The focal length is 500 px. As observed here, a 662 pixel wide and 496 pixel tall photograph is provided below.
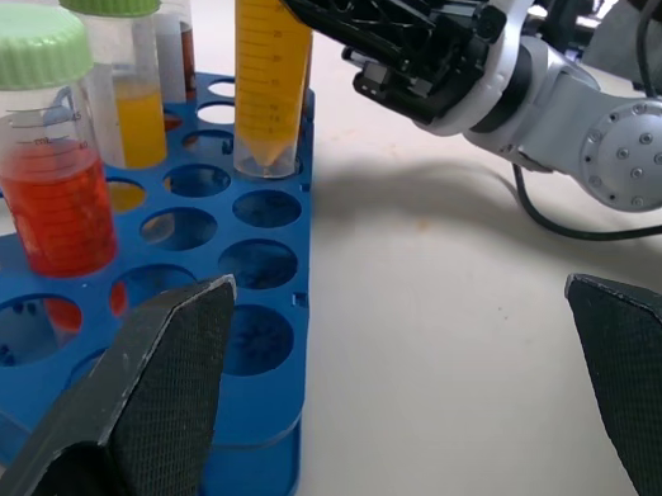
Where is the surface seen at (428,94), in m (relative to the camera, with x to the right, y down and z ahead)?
(0.044, -0.069, 0.223)

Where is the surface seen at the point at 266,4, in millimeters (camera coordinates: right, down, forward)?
(-24, -90, 185)

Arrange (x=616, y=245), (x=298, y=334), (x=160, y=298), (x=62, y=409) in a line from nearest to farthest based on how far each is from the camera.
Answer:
(x=62, y=409)
(x=160, y=298)
(x=298, y=334)
(x=616, y=245)

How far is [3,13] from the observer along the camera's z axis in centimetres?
12.9

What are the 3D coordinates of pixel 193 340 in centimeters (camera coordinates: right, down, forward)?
(-2.2, 1.5, 8.0)

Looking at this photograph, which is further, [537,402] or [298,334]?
[537,402]

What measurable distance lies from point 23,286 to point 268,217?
0.311 feet

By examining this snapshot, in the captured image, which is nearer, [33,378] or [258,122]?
[33,378]

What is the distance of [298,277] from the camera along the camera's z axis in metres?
0.18

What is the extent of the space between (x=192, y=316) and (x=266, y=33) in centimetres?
14.4

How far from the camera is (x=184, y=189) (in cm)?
23.1

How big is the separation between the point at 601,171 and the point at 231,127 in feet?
0.63

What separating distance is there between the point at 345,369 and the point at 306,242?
5.3 cm

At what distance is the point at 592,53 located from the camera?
2.631ft

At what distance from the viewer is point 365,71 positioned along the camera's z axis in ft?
0.76

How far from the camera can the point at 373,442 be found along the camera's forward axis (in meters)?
0.18

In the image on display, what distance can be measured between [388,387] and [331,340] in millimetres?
32

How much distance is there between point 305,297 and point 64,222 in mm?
77

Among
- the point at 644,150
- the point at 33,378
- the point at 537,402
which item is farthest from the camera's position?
the point at 644,150

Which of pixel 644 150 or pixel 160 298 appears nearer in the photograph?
pixel 160 298

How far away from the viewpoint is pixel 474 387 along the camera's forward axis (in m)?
0.20

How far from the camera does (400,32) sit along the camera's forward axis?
19.8 cm

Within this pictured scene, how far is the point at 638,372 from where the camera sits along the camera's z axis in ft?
0.24
